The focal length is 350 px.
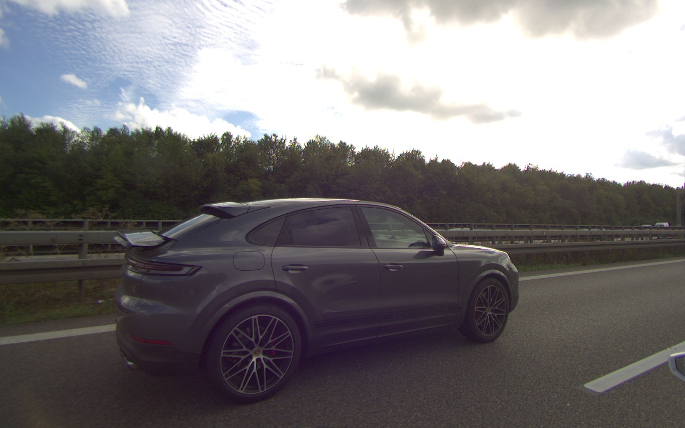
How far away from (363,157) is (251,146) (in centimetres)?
2079

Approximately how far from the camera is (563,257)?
1290 centimetres

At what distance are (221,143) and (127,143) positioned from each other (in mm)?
15952

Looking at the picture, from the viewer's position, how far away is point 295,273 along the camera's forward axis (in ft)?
9.80

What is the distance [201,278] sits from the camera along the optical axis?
257 centimetres

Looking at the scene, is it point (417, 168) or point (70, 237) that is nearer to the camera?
point (70, 237)

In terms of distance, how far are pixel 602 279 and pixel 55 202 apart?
63.0 m

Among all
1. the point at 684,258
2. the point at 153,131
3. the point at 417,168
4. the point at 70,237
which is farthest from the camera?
the point at 417,168

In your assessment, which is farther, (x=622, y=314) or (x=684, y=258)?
(x=684, y=258)

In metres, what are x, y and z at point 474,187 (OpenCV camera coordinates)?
(28.84, -6.29, 78.39)

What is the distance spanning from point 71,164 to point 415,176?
195ft

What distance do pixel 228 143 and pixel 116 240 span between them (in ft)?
236

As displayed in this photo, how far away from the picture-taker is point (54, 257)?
2236mm

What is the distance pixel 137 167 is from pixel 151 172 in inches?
104

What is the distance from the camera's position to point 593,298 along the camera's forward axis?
6.64 metres

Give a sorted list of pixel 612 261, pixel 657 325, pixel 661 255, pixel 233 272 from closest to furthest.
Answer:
pixel 233 272, pixel 657 325, pixel 612 261, pixel 661 255

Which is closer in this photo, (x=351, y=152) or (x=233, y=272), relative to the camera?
(x=233, y=272)

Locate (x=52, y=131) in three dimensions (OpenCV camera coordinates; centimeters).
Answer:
(-4549, -1276, 5455)

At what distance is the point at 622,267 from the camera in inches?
436

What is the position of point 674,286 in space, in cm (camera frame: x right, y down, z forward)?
(756, 154, 806)

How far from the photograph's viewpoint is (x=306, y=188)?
60.2 m

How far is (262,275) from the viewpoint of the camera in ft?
9.27

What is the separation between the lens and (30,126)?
5850 centimetres
